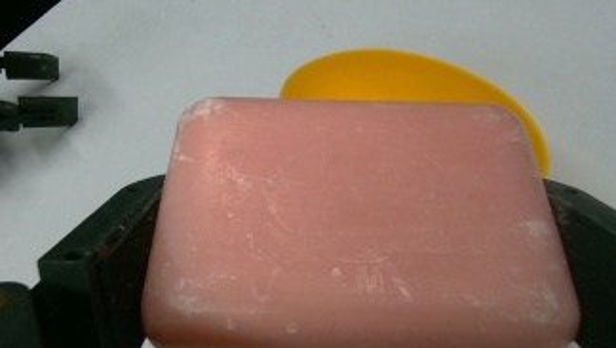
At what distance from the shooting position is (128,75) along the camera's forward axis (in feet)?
1.17

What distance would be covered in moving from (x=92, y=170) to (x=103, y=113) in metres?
0.06

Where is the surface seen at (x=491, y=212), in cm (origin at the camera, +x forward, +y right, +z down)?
(7.4, 3.3, 0.7)

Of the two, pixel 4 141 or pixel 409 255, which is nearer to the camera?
pixel 409 255

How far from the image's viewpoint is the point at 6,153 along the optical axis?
34.4 centimetres

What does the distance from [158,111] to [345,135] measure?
270 mm

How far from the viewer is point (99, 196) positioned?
0.29m

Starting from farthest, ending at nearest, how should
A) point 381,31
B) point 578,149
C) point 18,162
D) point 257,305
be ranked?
point 18,162 → point 381,31 → point 578,149 → point 257,305

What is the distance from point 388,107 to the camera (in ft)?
0.28

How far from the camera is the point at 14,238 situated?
0.950ft

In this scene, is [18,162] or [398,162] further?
[18,162]

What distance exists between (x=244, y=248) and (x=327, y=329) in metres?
0.02

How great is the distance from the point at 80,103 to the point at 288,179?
341 mm

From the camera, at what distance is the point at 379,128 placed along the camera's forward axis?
8.3 centimetres

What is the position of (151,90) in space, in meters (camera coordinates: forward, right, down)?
(0.335, -0.126, -0.067)

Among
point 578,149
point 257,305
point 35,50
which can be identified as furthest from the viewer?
point 35,50

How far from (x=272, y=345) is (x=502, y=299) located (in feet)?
0.12

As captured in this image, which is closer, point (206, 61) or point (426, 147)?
point (426, 147)

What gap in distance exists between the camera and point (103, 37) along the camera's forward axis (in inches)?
15.75

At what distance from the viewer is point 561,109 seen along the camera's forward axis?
226mm

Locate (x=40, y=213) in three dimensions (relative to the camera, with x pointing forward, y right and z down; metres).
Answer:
(0.295, -0.191, 0.029)

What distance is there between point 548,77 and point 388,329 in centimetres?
23.1

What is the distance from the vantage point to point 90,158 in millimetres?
312
